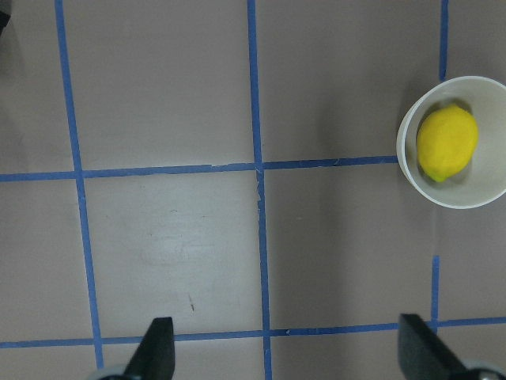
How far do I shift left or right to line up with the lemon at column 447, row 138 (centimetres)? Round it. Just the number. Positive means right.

21

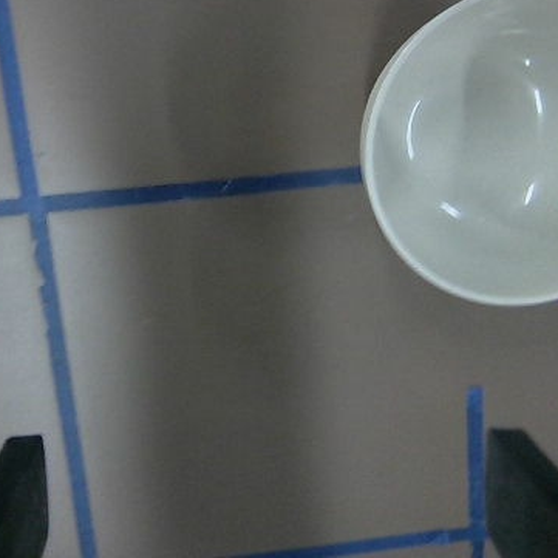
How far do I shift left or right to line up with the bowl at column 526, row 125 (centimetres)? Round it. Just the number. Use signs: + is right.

16

